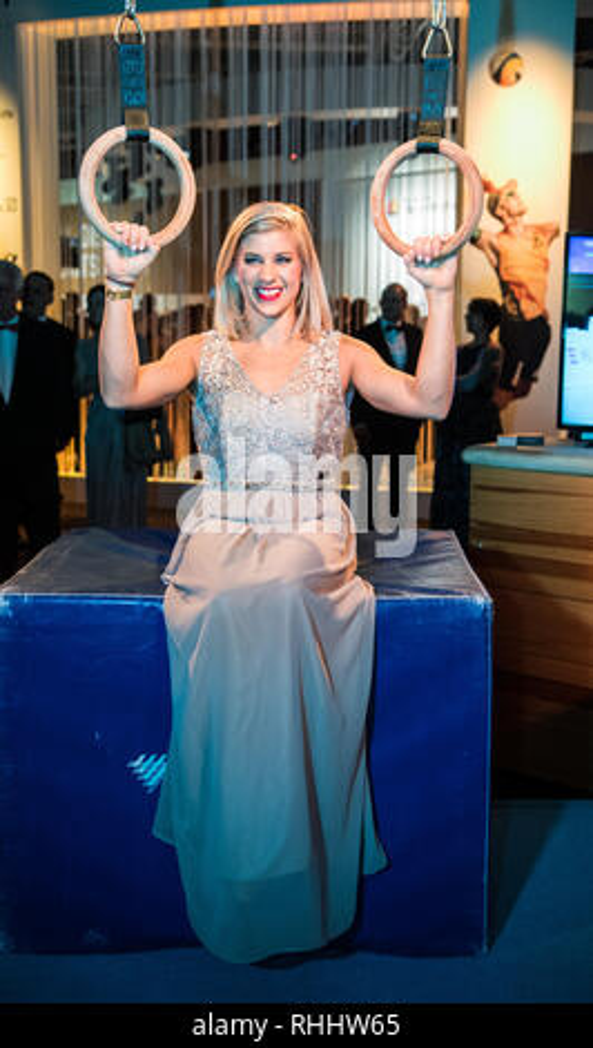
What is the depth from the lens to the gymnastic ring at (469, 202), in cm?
222.9
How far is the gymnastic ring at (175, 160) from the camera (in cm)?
225.0
